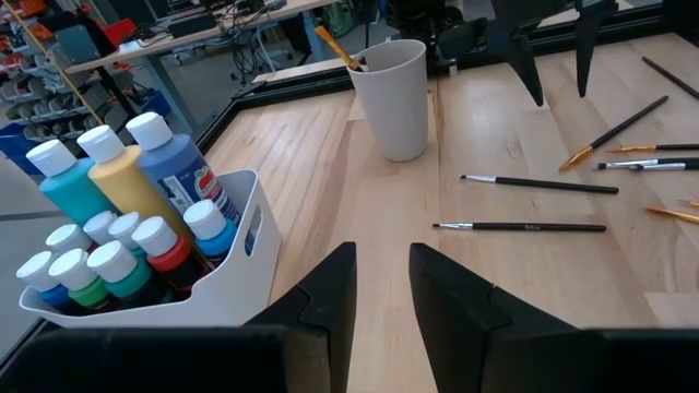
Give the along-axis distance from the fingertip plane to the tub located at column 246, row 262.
Depth-wise, along the approach, the tub located at column 246, row 262 lies in front of the fingers by 15.8 cm.
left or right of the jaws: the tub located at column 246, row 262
The tub located at column 246, row 262 lies to the gripper's left.
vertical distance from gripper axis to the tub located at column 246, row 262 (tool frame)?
From the hand camera's perspective, the tub located at column 246, row 262 is offset from the gripper centerline by 9.2 cm down.
